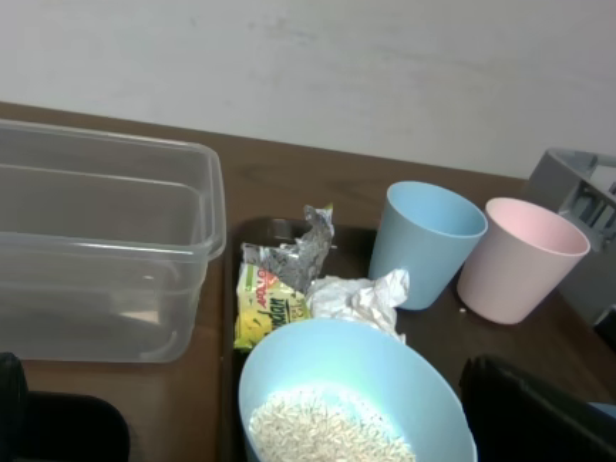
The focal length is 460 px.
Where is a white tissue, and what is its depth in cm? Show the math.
Location: (360, 300)
Edge pixels: (306, 298), (398, 305)
Apparent size = √((398 - 306)² + (305 - 298)²) = 92 px
Physical size ≈ 6.6 cm
Distance from the camera = focal length · physical size / apparent size = 460 · 6.6 / 92 = 33.0 cm
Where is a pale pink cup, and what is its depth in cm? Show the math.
Location: (518, 283)
Edge pixels: (502, 323), (544, 209)
Apparent size = √((544 - 502)² + (323 - 209)²) = 121 px
Physical size ≈ 9.9 cm
Distance from the camera = focal length · physical size / apparent size = 460 · 9.9 / 121 = 37.6 cm
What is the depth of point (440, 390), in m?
0.25
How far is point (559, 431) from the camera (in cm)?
6.9
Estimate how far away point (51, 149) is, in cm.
32.8
